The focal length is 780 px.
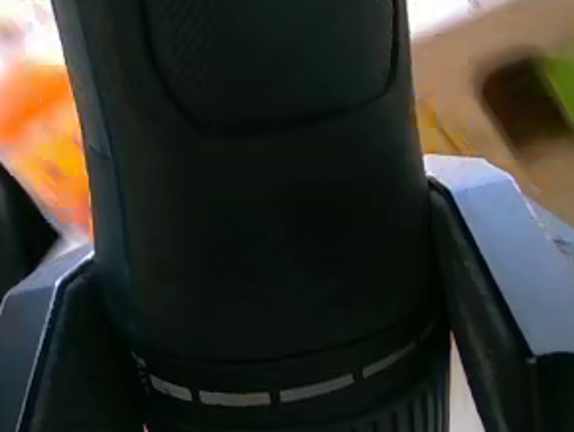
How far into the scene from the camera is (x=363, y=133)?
7.1 cm

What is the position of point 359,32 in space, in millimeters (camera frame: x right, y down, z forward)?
(6, -16, 68)

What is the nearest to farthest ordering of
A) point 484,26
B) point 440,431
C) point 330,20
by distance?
point 330,20, point 440,431, point 484,26

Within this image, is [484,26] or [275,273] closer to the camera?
[275,273]

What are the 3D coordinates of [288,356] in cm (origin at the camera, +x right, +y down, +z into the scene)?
(0.0, 1.4, 7.7)

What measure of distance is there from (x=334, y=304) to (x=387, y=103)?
2.0 centimetres

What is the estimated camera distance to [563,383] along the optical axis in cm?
6.2

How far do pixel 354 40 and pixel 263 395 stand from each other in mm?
36

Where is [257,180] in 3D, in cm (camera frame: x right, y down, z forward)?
(-0.3, -0.3, 6.9)

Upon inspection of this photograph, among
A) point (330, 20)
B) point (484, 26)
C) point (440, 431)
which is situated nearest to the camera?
point (330, 20)

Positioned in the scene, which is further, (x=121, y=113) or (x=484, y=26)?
(x=484, y=26)

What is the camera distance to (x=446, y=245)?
0.078 metres

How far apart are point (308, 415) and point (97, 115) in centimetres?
3.7

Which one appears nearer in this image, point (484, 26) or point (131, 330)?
point (131, 330)

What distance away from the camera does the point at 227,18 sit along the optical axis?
0.064 meters

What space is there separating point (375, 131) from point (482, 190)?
1.5 centimetres

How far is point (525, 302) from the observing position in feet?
0.213

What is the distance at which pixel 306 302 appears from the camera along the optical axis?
0.245ft

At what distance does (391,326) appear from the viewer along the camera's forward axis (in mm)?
79

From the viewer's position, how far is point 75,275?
81 millimetres

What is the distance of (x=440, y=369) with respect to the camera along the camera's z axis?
0.087 meters
